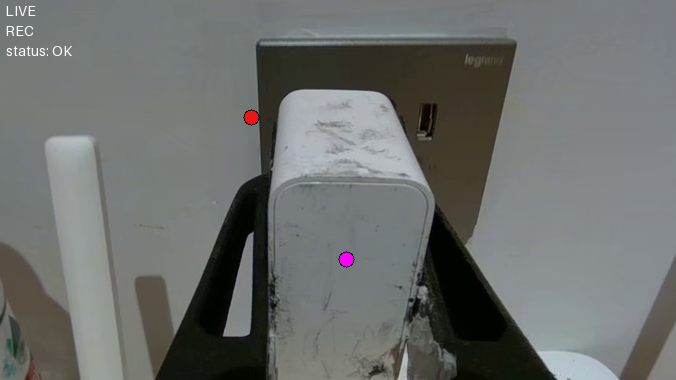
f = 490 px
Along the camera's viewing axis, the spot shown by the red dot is 0.183 meters out.
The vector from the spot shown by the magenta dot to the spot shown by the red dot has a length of 0.119 meters.
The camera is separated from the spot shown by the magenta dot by 0.076 meters.
